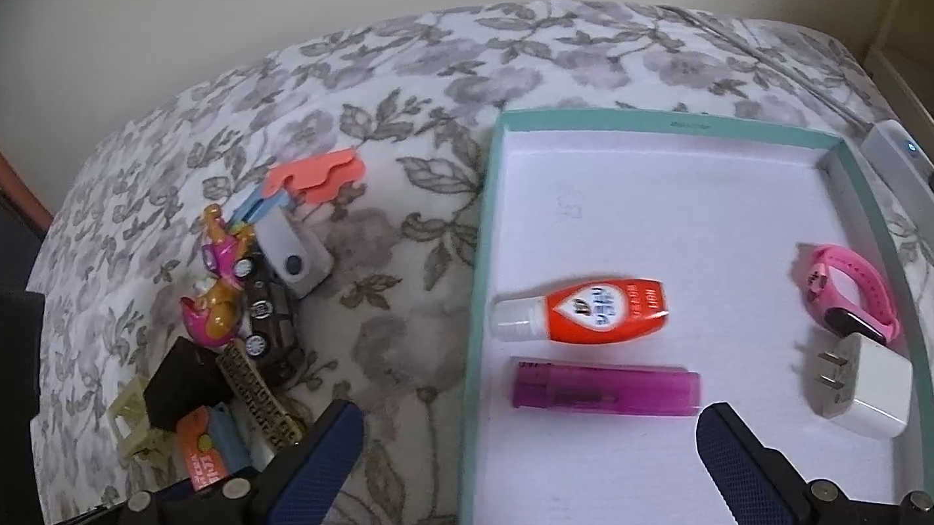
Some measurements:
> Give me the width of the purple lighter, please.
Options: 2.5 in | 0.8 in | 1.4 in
0.8 in
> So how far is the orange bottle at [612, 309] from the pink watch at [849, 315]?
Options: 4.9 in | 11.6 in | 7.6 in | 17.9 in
4.9 in
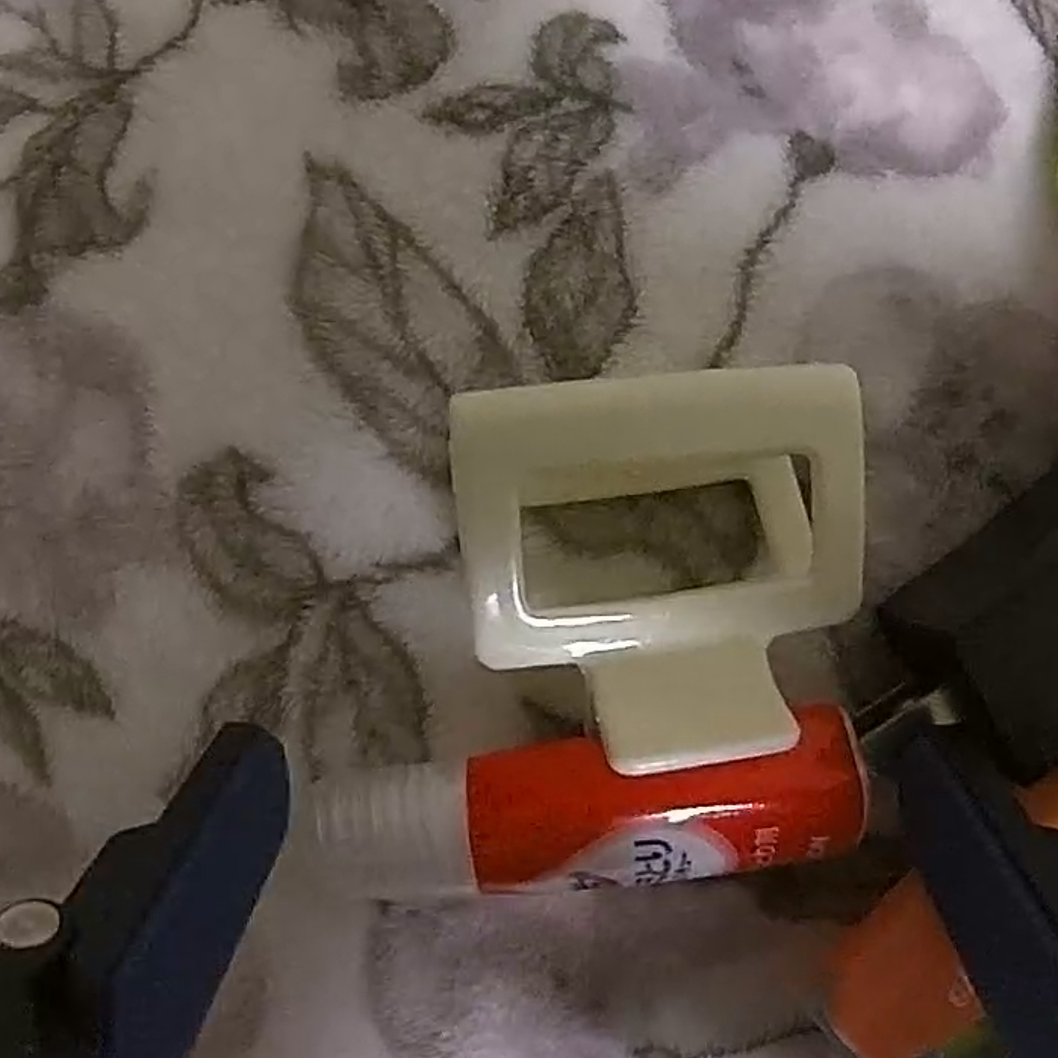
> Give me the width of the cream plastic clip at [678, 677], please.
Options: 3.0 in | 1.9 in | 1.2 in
1.9 in
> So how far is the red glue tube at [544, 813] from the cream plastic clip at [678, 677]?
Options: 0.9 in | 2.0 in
0.9 in
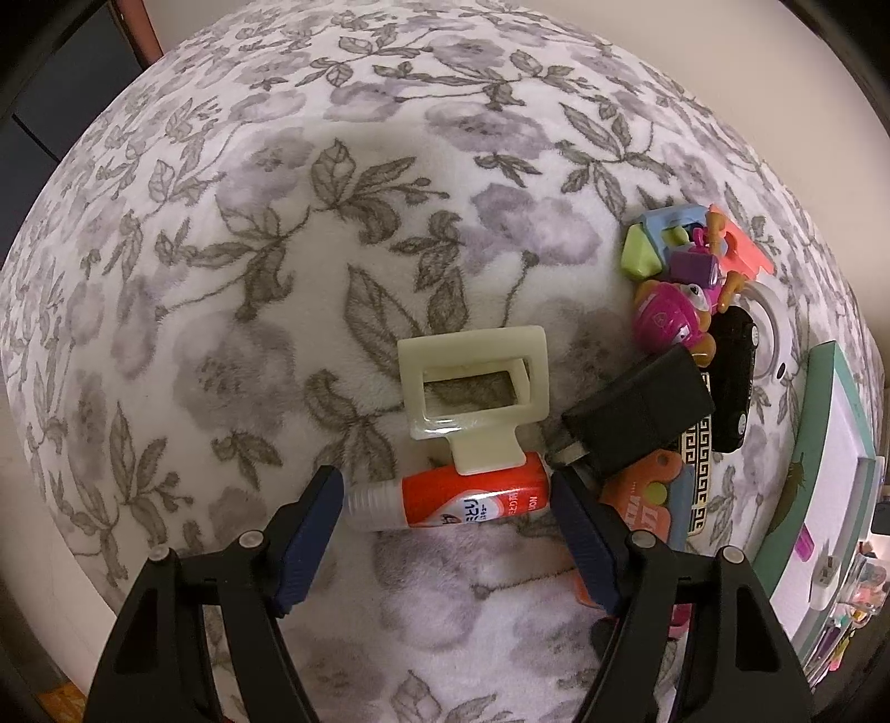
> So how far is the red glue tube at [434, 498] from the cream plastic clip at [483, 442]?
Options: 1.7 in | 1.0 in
1.0 in
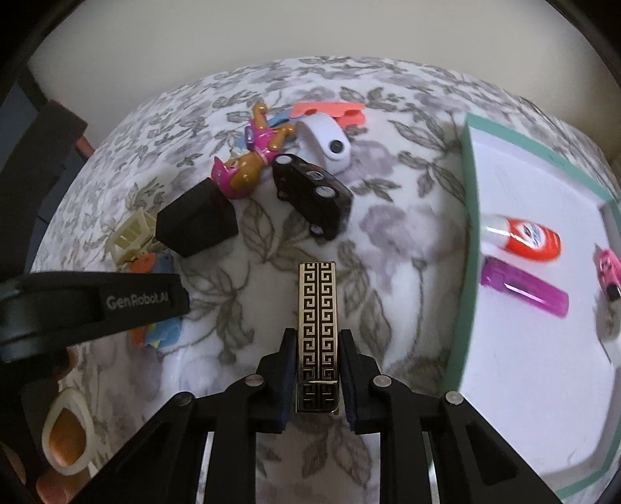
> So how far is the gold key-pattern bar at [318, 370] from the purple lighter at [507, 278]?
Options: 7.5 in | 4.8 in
4.8 in
